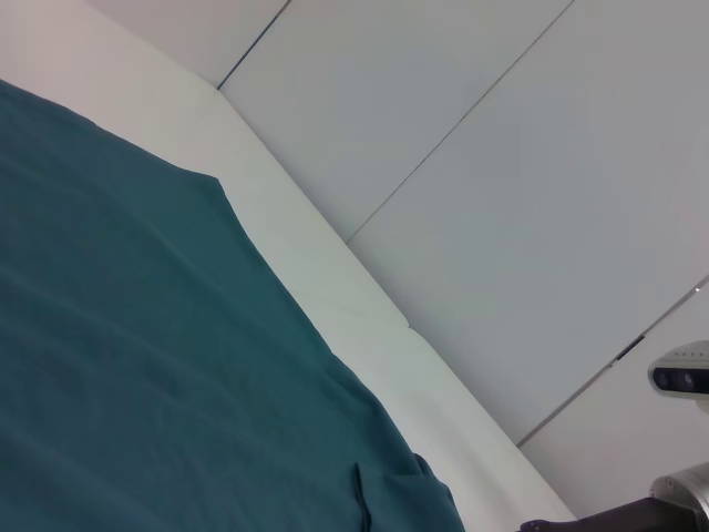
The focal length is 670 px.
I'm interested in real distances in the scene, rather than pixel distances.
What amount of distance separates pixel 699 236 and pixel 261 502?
66.1 centimetres

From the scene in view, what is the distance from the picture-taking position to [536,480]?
0.775 meters

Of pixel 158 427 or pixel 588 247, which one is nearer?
pixel 158 427

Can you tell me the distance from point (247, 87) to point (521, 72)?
0.475m

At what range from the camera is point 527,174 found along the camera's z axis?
0.919 m

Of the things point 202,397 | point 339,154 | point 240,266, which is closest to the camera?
point 202,397

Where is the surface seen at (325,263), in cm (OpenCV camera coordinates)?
(-2.8, -0.9, 83.3)

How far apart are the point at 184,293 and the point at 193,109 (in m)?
0.531

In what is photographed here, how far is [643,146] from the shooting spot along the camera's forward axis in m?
0.849

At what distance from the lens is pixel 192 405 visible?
37.8 cm

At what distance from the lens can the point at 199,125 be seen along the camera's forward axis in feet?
2.940

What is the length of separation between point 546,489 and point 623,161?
415mm

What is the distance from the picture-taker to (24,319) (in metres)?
0.331

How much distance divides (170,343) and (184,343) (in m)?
0.014

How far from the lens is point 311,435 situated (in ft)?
1.487

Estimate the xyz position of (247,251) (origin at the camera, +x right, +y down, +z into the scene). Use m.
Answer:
(-0.095, -0.019, 0.639)

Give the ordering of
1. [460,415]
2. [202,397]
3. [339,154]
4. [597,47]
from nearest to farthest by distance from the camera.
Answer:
[202,397], [460,415], [597,47], [339,154]

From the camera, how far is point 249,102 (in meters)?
1.168

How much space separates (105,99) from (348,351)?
35.6cm

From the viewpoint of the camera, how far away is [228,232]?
0.644 meters

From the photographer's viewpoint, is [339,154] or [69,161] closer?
[69,161]

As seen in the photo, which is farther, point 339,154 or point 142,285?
point 339,154

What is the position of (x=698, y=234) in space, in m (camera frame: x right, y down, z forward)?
(0.414, -0.043, 0.804)
